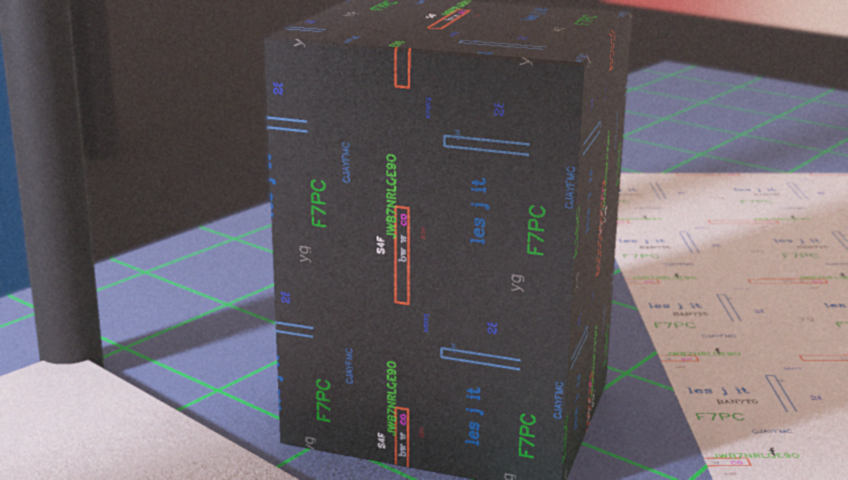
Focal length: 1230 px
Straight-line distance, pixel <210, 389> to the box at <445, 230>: 11.6 centimeters.
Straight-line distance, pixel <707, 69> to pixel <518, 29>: 50.7 centimeters.
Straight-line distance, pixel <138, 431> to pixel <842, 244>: 31.0 centimeters.
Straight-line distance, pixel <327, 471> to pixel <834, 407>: 16.2 centimeters.
